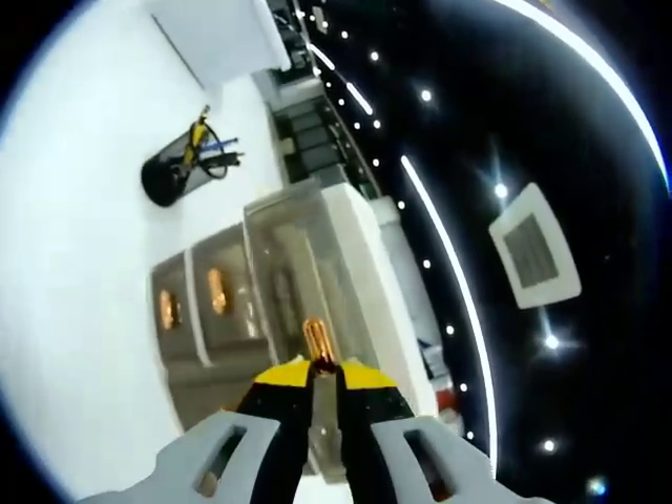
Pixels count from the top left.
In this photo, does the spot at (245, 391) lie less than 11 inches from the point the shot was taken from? Yes.
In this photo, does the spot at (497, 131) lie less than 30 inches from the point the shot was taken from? No.
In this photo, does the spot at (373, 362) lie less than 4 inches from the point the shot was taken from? No.
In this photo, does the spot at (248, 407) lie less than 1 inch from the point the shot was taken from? No.
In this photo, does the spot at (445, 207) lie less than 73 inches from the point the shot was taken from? No.
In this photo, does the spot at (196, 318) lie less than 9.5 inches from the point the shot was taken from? Yes.
